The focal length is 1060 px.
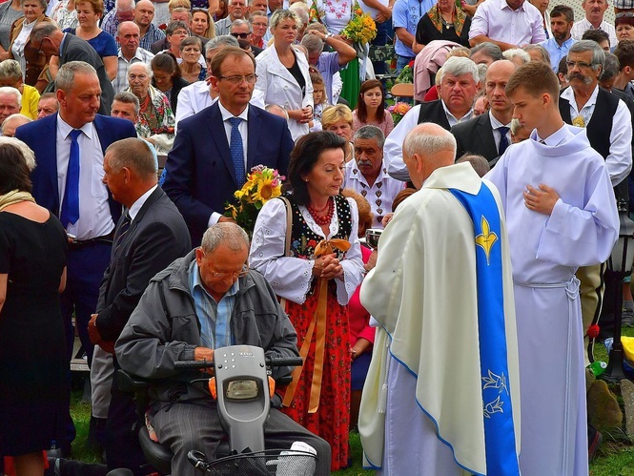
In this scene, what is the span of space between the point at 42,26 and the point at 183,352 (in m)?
6.65

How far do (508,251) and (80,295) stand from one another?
307cm

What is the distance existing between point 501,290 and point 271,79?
5.17 metres

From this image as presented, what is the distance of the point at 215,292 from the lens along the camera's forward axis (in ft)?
18.2

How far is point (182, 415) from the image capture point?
5220 millimetres

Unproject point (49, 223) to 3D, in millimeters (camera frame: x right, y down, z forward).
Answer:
(-1554, -83, 6140)

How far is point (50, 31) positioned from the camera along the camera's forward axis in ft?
35.6

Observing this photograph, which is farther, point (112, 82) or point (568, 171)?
point (112, 82)

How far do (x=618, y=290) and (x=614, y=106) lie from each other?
1769mm

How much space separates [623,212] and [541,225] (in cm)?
283

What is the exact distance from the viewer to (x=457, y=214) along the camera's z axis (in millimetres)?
5287

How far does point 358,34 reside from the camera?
13.9m

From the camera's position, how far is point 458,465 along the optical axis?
5315 millimetres

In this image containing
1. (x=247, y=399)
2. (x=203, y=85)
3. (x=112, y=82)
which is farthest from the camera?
(x=112, y=82)

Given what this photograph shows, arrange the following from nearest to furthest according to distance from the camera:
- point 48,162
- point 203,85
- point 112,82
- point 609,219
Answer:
1. point 609,219
2. point 48,162
3. point 203,85
4. point 112,82

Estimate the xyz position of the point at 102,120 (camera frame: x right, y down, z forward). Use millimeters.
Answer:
(-1506, -823, 7433)

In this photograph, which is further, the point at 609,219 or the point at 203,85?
the point at 203,85

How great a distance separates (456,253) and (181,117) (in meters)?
4.28

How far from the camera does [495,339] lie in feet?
17.5

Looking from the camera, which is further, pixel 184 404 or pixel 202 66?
pixel 202 66

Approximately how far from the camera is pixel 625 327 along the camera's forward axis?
9673 millimetres

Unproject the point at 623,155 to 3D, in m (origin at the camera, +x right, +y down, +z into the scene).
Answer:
(2.45, -0.65, 8.42)

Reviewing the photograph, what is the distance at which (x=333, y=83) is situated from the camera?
42.9 ft
